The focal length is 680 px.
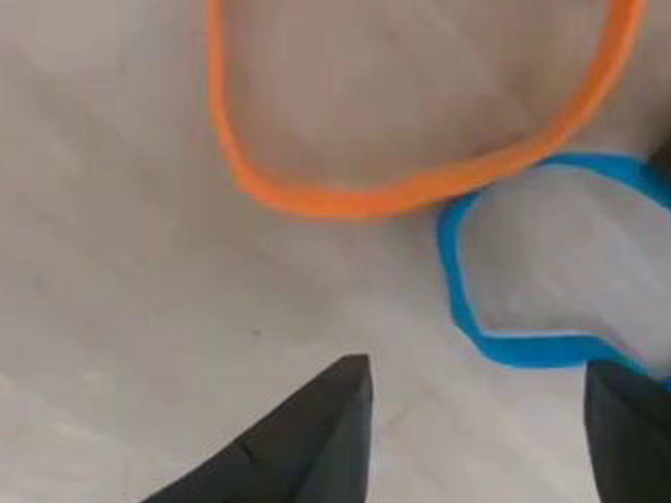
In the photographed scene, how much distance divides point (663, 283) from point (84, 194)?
10.3cm

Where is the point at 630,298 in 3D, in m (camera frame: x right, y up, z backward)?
(0.057, -0.009, -0.123)

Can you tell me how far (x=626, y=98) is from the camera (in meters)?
0.11

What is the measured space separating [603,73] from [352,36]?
3.9cm

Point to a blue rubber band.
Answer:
[453,285]

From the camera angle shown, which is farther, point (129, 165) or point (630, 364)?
point (630, 364)

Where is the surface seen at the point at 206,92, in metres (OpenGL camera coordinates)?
(-0.018, 0.023, -0.102)

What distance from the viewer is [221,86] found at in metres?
0.10

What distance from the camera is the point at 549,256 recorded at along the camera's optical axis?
0.12 metres

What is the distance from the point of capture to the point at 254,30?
99 millimetres

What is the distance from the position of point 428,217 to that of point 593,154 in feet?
0.10

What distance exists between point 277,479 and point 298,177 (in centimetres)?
5.4

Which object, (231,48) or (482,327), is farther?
(482,327)

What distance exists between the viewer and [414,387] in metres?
0.13

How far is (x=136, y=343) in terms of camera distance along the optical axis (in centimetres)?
12.1

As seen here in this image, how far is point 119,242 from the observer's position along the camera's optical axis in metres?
0.11

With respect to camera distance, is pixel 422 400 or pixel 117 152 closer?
pixel 117 152

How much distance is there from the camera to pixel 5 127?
10.3cm
